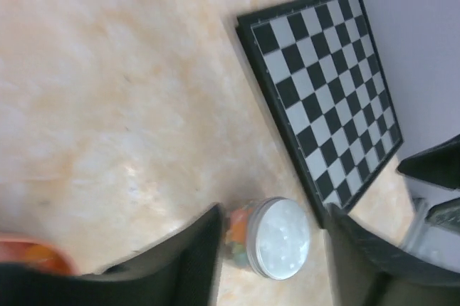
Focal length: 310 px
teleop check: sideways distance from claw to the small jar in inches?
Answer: left by 0.3 inches
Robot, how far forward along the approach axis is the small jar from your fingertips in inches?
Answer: 2.4 inches
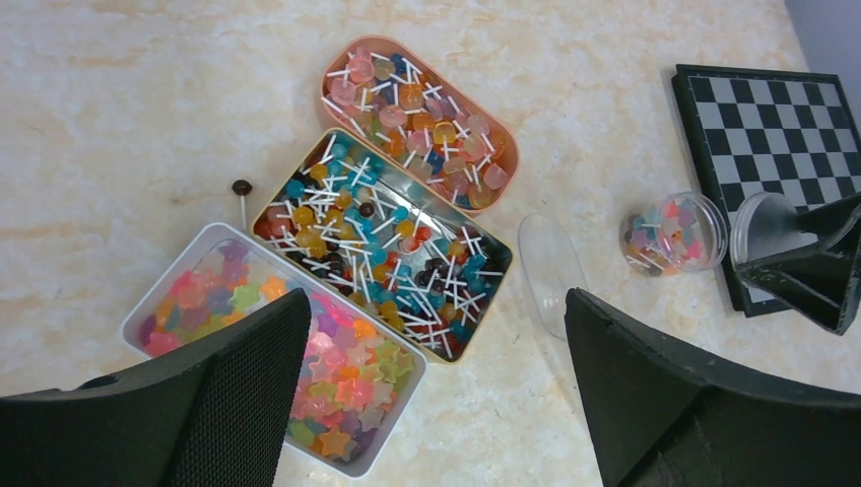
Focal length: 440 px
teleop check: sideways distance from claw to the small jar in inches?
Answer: right by 9.5 inches
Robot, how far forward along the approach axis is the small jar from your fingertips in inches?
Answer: 8.4 inches
